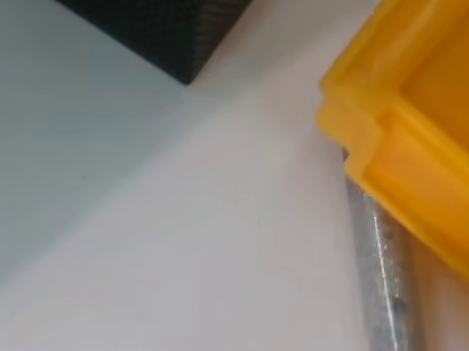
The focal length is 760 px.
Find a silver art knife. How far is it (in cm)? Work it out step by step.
Pixel: (384, 302)
Endpoints: (360, 282), (411, 275)
Apparent size = sqrt((411 - 360)^2 + (282 - 275)^2) = 51 px
Physical size ≈ 1.3 cm
Depth = focal length * physical size / apparent size = 760 * 1.3 / 51 = 19.4 cm
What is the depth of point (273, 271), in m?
0.20
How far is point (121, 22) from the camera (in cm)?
20.3
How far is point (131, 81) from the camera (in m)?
0.22
